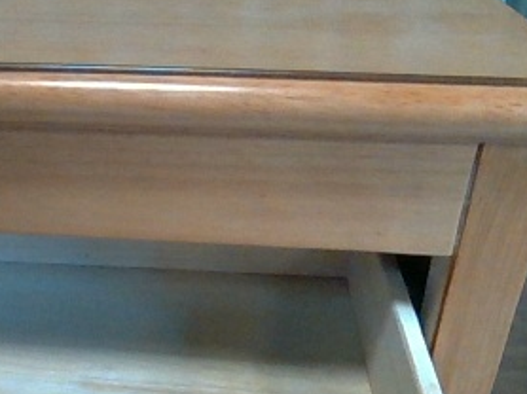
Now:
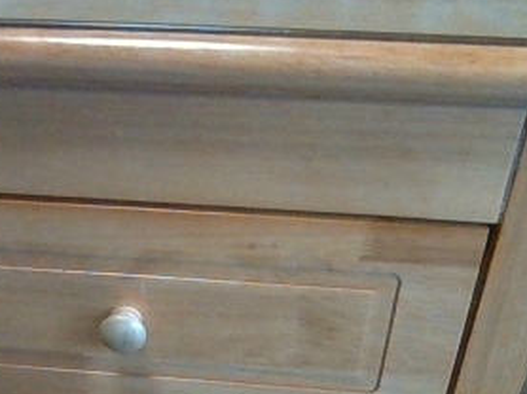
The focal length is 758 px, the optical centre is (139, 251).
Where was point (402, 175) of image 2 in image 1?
[356, 210]
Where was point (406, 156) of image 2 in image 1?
[358, 191]
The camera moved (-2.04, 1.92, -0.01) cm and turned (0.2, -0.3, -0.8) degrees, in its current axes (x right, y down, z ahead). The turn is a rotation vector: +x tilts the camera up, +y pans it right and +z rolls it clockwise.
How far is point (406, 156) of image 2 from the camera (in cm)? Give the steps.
Same point in image 1: (358, 191)
Lens distortion: small
With the camera's turn undone = (358, 191) rotated by (-0.2, 0.3, 0.8) degrees = (363, 197)
Parallax in x = 363 - 406 = -43 px
Pixels from centre = 363 - 139 = 224 px
Depth = (focal length × move right - pixels from centre × move ahead) / parallax = (758 × (-2.04) - 224 × (-0.01)) / (-43) = (-1546.32 - (-2.24)) / (-43) = -1544.08 / (-43) = 35.9 cm
